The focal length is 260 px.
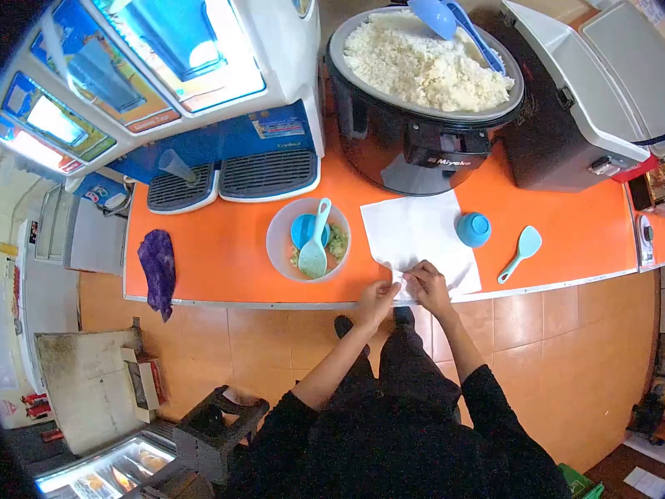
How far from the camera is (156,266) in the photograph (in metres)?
0.659

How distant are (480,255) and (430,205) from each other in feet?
1.257

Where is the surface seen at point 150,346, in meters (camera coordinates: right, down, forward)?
(-1.493, 0.769, 1.575)

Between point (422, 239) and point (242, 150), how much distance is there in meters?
0.492

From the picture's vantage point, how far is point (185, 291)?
24.91 inches

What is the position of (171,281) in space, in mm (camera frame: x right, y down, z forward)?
(-486, 92, 653)

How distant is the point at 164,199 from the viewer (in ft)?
1.990

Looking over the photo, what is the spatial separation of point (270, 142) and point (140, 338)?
6.709ft

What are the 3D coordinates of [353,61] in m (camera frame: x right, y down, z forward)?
(0.030, -0.335, 0.363)

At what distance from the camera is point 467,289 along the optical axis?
555 mm

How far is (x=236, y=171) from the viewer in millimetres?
586

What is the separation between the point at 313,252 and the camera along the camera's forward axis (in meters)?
0.554

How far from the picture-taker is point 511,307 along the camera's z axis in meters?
1.273

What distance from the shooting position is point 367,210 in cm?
61.8

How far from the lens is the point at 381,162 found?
0.571 meters
